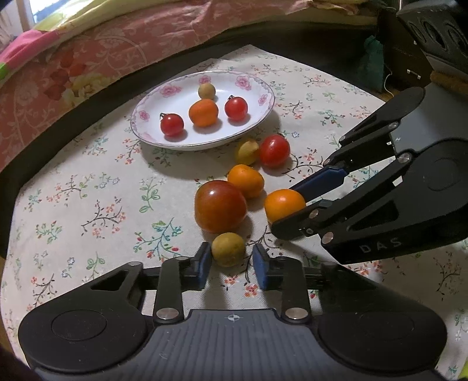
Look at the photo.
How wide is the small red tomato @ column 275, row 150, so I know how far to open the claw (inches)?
about 1.2in
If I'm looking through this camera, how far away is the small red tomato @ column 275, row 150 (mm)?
about 200mm
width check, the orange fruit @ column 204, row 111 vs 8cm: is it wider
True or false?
false
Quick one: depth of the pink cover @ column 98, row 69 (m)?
about 0.245m
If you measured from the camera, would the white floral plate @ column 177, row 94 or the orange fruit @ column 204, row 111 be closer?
the orange fruit
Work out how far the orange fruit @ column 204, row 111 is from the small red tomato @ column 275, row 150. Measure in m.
about 0.095m
